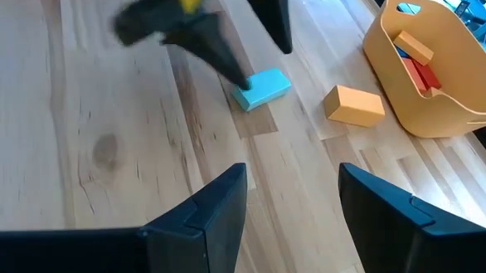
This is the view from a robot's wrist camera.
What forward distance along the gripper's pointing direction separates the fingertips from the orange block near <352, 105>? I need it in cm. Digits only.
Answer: 18.7
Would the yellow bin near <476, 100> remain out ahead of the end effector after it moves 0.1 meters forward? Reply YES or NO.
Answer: YES.
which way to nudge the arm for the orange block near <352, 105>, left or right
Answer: right
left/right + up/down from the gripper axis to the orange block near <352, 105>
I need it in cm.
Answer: 7.8 right, 2.5 down
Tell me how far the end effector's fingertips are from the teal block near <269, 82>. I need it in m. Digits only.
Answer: 0.188
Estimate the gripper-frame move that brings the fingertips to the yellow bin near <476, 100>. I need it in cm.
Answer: 27.4 right, 3.9 down, 26.5 forward
